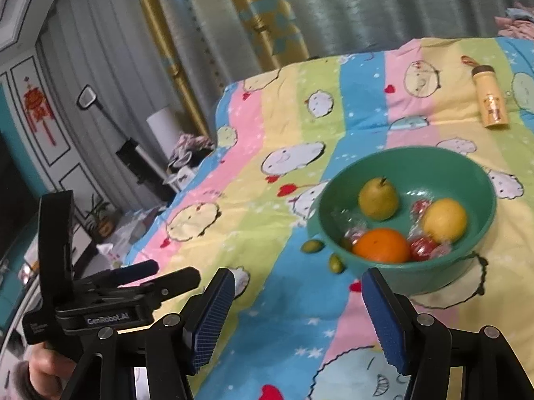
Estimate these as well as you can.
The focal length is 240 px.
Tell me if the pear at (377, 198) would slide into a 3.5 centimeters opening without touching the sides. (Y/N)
N
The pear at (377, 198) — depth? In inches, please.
About 11.7 inches.
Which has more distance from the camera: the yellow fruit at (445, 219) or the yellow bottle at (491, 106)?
I'd go with the yellow bottle.
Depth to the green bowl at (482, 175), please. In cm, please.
Close to 21.9 centimeters.
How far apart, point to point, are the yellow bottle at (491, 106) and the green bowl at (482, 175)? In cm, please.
I'd say 30.4 centimeters.
